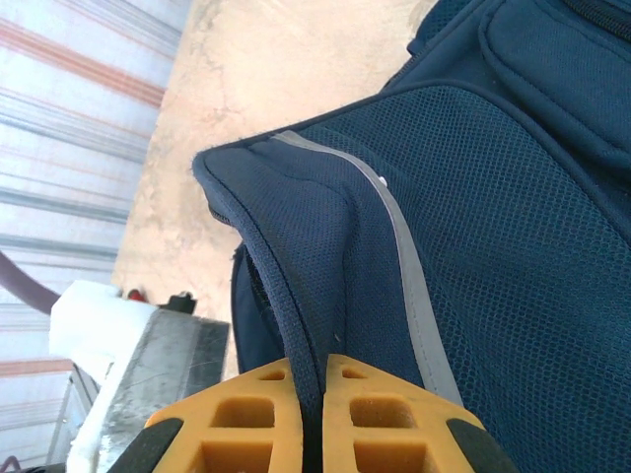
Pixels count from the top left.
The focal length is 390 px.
Input: Is the surface at (40, 416) out past 200 centimetres from the camera?
Output: no
Input: what depth is the surface at (0, 214) at
I need it in centimetres.
Output: 59.4
Input: How far into the scene is the surface at (289, 41), counting from the camera? I need it in centimetres.
Output: 42.1
